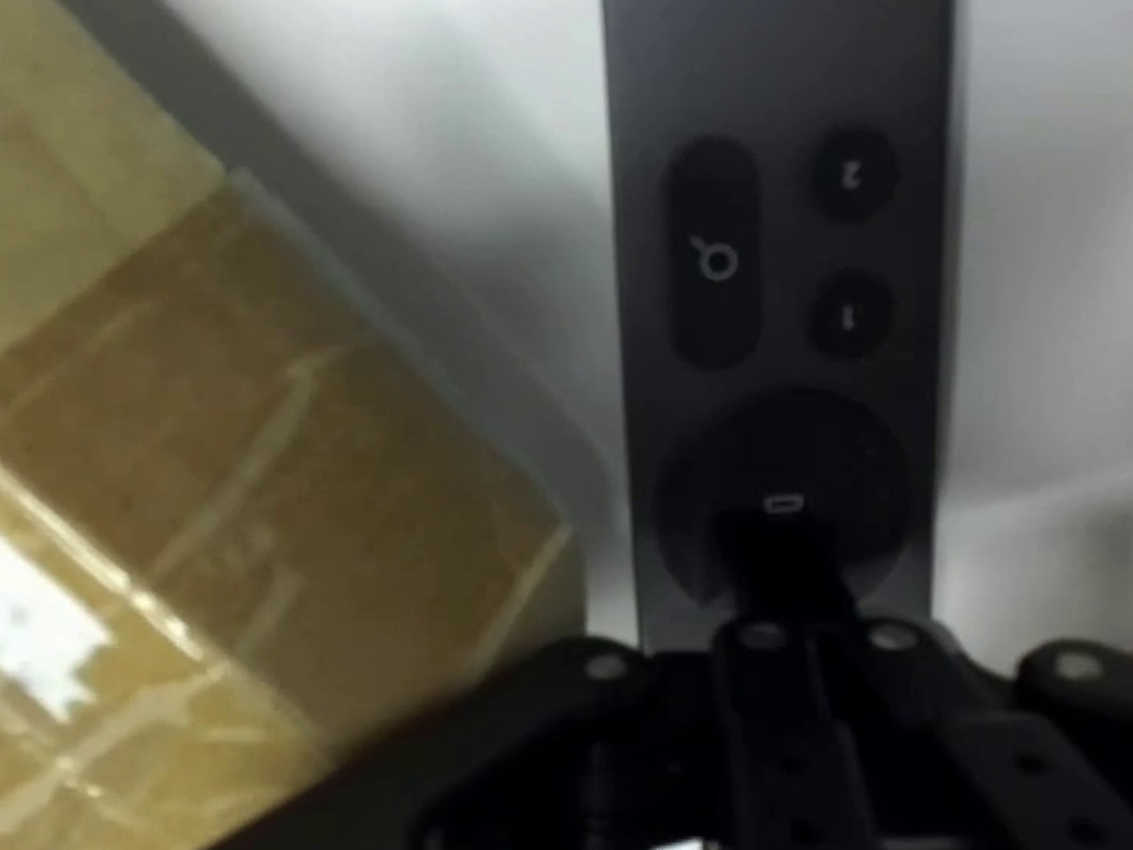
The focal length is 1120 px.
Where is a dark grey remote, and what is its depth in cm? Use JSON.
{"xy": [781, 8], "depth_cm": 14.8}
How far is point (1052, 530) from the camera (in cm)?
18.0
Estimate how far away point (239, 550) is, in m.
0.10
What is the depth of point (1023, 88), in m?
0.16
